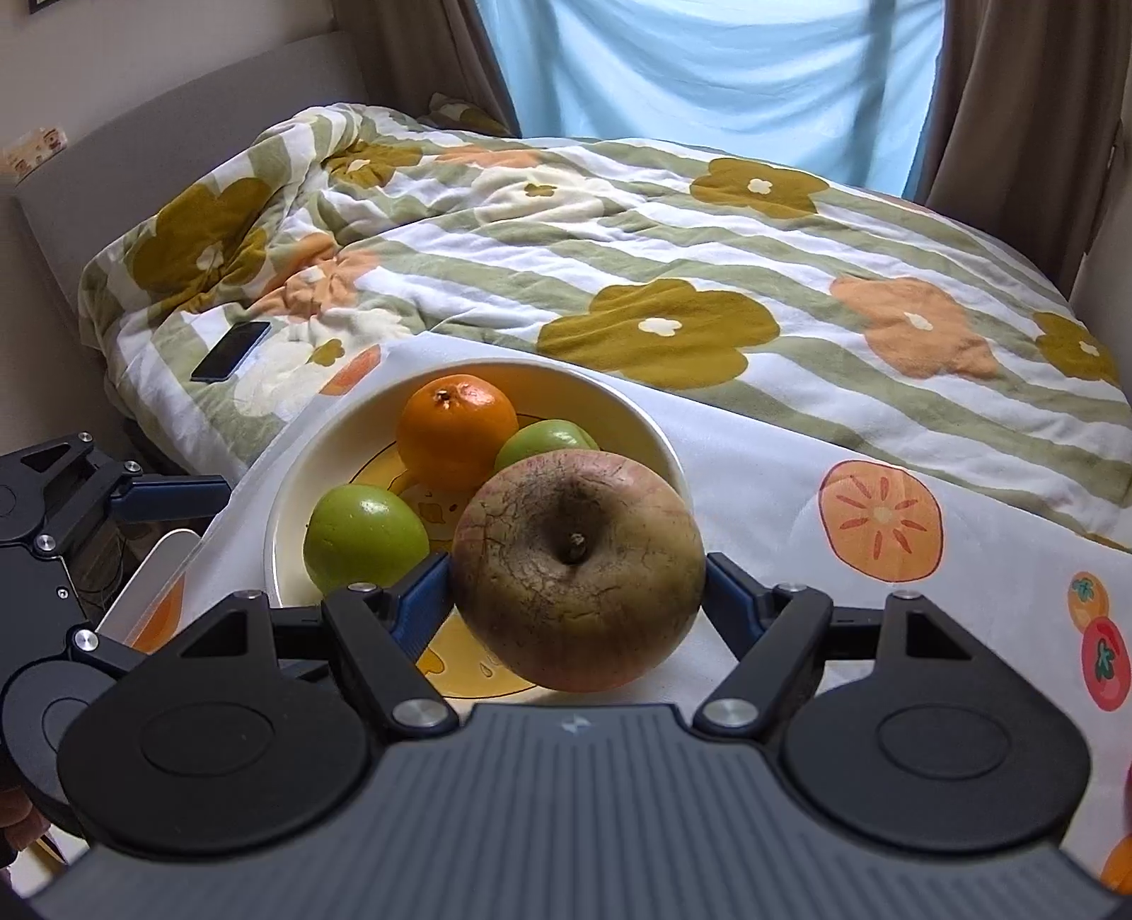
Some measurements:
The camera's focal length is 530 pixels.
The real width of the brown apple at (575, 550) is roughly 2.4 inches.
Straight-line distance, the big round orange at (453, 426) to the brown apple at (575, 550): 5.3 inches.
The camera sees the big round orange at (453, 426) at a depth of 9.5 inches.
